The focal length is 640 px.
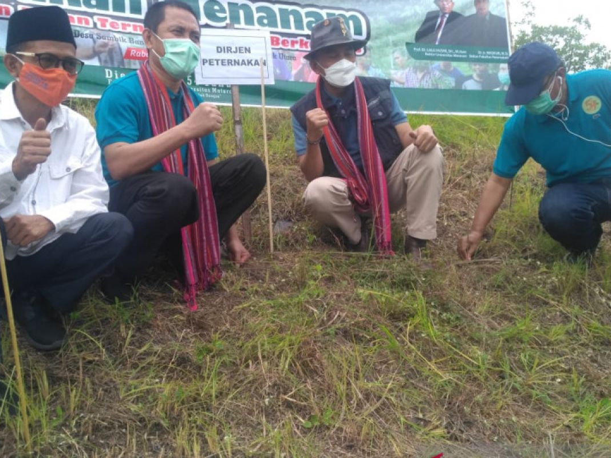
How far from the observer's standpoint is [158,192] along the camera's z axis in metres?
2.61

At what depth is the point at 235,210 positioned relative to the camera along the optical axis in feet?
10.3

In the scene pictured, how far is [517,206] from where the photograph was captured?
420cm

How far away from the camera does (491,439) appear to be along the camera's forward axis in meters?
2.27

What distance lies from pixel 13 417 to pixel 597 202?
280cm

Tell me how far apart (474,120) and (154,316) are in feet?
11.7

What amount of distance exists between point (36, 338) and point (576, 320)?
94.1 inches

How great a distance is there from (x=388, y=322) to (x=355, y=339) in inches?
7.5

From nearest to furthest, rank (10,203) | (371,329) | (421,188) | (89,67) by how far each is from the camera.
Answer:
1. (10,203)
2. (371,329)
3. (421,188)
4. (89,67)

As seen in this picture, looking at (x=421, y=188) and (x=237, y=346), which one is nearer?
(x=237, y=346)

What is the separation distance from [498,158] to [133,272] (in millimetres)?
1985

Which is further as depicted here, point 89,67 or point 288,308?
point 89,67

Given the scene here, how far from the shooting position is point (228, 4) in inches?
181

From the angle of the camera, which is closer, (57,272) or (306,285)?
(57,272)

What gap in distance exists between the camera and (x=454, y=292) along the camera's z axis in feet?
10.1

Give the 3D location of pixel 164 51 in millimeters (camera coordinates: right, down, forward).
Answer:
(-643, -809, 2920)

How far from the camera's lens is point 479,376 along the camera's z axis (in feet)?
8.30

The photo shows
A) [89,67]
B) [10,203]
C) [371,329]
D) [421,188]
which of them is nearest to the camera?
[10,203]

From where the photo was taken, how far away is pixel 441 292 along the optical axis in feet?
9.89

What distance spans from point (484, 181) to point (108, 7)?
291 centimetres

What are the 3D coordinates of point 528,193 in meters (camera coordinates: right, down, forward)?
(1.56, -0.25, 4.43)

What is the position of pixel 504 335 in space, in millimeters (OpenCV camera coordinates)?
(880, 472, 2809)

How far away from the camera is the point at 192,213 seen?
280 cm
